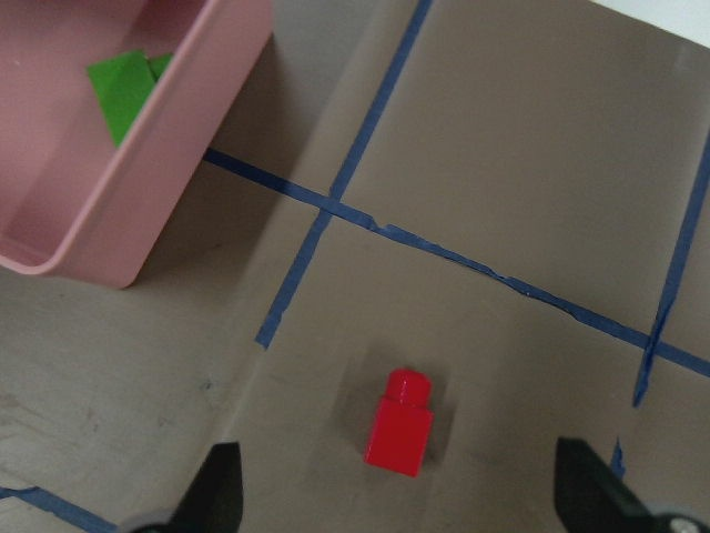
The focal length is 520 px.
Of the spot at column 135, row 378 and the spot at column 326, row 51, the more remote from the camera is the spot at column 326, row 51.
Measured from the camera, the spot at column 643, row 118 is 14.7 in away.
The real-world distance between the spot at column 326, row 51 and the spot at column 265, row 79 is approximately 1.9 in.
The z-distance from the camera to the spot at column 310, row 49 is 14.8 in.
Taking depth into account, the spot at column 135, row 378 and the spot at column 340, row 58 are 10.2 in apart.
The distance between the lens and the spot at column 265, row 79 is 14.6 in.
